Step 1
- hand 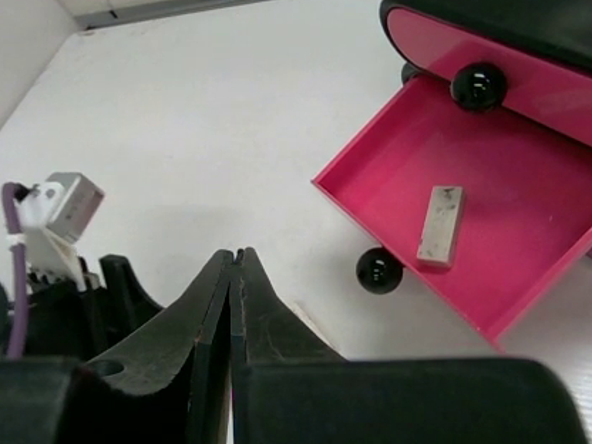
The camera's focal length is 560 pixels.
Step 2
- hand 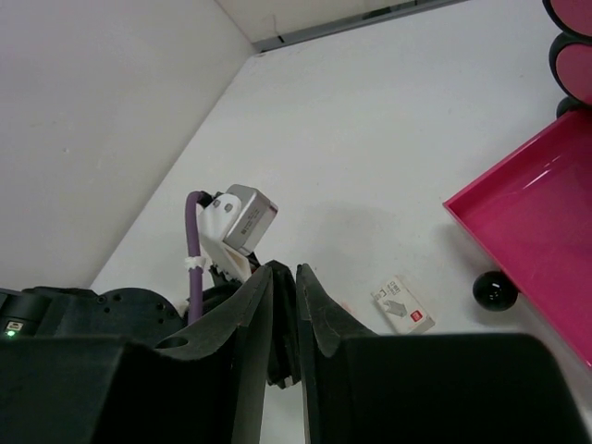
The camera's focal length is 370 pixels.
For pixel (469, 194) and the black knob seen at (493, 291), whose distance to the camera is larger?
Of pixel (469, 194) and the black knob seen at (493, 291), the one with the larger depth is pixel (469, 194).
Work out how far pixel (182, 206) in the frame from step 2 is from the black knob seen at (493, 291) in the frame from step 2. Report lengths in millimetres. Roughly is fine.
A string stretched from pixel (182, 206) in the frame from step 2 to the black knob seen at (493, 291) in the frame from step 2 would measure 557mm.
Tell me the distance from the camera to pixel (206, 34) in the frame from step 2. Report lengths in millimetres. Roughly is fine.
Pixel (206, 34) in the frame from step 2 appears at a camera distance of 816mm.
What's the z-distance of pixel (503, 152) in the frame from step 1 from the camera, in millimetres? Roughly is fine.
From the lens, pixel (503, 152) in the frame from step 1 is about 379mm away.
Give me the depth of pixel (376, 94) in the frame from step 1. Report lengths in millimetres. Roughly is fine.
Judging by eye, pixel (376, 94) in the frame from step 1 is 564mm from the camera.
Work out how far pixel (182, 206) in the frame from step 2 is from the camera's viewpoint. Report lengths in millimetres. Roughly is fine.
The camera is separated from pixel (182, 206) in the frame from step 2 by 681mm.
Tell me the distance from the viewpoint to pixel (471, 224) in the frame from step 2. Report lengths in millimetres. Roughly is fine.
The photo places pixel (471, 224) in the frame from step 2 at a depth of 325mm.
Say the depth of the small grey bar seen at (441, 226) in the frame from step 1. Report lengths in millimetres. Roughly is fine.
The small grey bar seen at (441, 226) in the frame from step 1 is at a depth of 366mm.
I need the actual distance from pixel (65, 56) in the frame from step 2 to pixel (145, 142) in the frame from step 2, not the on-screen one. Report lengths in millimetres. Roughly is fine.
Pixel (65, 56) in the frame from step 2 and pixel (145, 142) in the frame from step 2 sit about 204mm from each other.
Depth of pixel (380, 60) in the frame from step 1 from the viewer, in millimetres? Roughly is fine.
From the lens, pixel (380, 60) in the frame from step 1 is about 590mm away.
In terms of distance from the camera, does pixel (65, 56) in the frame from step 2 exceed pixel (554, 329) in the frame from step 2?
Yes.
